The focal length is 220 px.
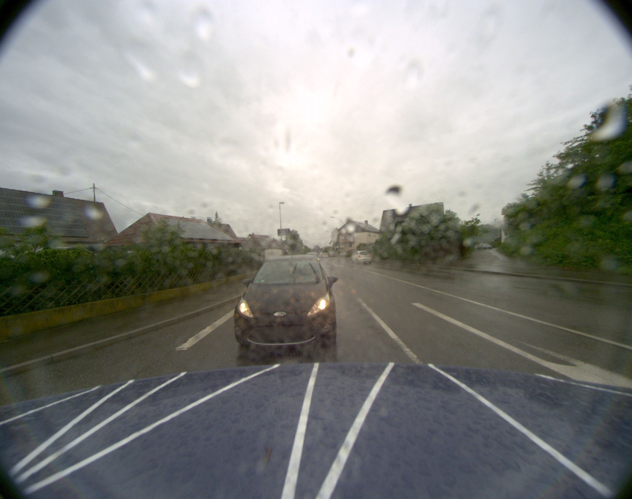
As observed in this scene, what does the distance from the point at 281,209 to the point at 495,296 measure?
24.5m

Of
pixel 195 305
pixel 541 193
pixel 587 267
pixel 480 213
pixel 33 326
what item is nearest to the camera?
pixel 33 326

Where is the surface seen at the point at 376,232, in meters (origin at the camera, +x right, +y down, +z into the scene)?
(19.60, -6.62, 73.87)

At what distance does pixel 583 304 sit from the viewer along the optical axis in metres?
5.97

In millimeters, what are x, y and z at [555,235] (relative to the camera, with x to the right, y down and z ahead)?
(15419, -1042, 14352)

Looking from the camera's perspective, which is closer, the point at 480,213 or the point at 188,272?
the point at 188,272

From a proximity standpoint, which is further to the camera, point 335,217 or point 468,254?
point 335,217

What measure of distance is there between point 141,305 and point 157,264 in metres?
1.46

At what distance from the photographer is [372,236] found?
71118 mm

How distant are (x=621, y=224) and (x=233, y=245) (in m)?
23.9

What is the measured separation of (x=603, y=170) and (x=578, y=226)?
389 cm

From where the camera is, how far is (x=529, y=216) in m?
22.0

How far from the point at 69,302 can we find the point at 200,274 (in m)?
3.95

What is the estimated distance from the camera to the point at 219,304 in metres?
7.14

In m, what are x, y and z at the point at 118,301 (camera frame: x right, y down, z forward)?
(-5.46, 1.35, 6.10)

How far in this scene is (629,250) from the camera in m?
9.30

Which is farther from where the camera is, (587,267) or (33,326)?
(587,267)

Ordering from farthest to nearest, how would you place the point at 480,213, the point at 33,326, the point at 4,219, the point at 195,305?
the point at 480,213 > the point at 4,219 > the point at 195,305 > the point at 33,326

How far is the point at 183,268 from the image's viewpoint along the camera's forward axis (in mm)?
8121

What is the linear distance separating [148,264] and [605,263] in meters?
18.2

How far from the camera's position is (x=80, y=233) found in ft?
70.9

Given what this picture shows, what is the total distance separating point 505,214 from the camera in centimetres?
2165

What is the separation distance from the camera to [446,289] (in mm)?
8679
